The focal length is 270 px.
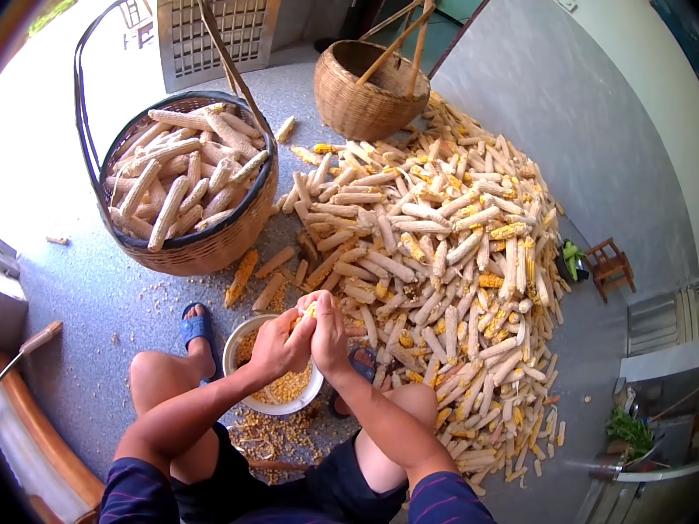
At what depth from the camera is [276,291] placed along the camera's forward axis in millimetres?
897

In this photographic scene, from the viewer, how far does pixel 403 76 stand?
45.93 inches

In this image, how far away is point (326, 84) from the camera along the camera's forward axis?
0.911 meters

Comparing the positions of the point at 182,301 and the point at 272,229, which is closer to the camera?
the point at 182,301

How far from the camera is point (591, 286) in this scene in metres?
1.563

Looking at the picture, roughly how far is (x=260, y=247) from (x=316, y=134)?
0.636 m

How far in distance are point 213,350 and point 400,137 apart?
1347 millimetres

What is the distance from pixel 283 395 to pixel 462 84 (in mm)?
2056

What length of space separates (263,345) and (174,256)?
309 mm

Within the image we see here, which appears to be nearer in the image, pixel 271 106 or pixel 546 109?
pixel 271 106

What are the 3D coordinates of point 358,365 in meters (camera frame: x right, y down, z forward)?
(0.026, 0.337, 0.836)

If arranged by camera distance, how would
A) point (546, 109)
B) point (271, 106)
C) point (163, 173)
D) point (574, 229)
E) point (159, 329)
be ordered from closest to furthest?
1. point (163, 173)
2. point (159, 329)
3. point (271, 106)
4. point (546, 109)
5. point (574, 229)

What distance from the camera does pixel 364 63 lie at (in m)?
1.137

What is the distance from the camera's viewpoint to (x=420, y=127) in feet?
5.134

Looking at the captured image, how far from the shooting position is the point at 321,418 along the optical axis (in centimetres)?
78.4

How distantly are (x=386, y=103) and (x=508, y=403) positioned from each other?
4.190ft

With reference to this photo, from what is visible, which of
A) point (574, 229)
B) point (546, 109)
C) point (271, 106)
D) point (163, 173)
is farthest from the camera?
point (574, 229)

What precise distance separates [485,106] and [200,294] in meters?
2.079

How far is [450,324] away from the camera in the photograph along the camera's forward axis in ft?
2.773

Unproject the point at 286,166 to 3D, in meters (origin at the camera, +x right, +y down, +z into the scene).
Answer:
(-0.272, -0.408, 1.080)

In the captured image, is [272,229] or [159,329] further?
[272,229]

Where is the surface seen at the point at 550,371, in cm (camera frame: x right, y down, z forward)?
(117.2, 64.8, 115.2)

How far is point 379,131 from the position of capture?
1.075m
